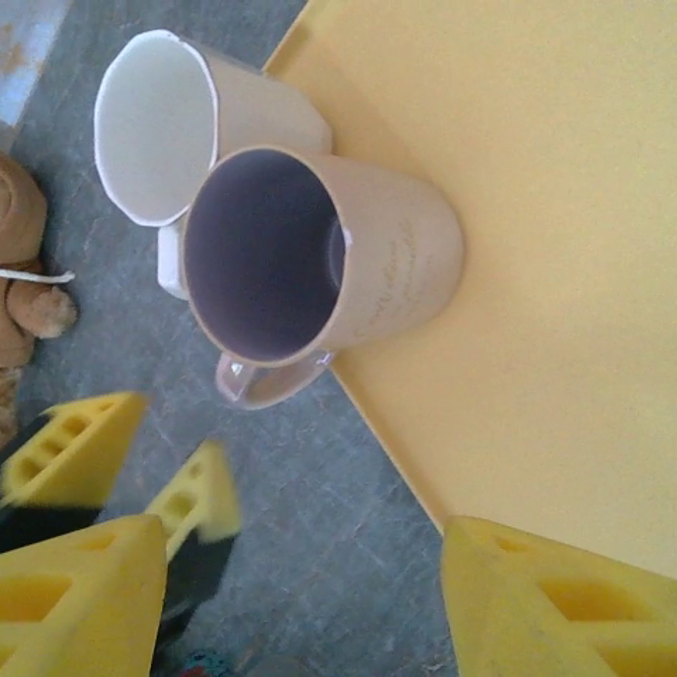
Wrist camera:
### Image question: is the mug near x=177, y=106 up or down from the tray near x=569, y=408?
up

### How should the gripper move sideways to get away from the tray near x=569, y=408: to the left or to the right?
left

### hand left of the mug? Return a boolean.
False

